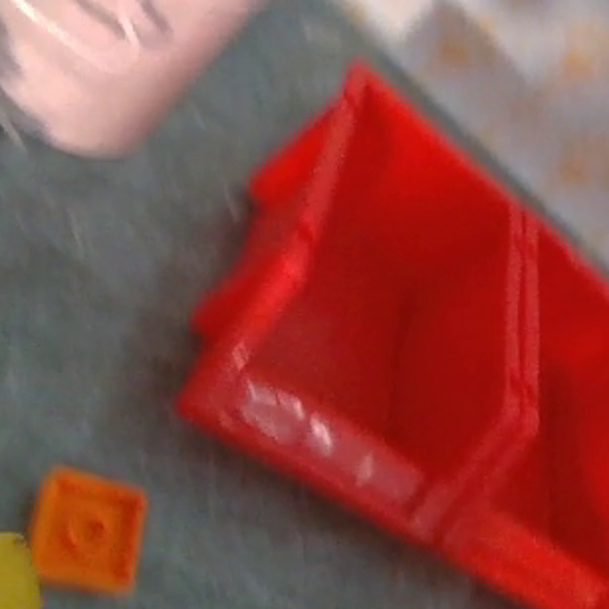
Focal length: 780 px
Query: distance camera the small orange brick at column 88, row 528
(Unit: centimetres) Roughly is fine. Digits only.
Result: 25
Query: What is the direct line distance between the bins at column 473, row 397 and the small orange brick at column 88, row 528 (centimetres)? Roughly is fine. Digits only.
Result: 17
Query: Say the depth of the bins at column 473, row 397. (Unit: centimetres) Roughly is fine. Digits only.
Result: 35
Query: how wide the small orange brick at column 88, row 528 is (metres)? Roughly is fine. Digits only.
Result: 0.03
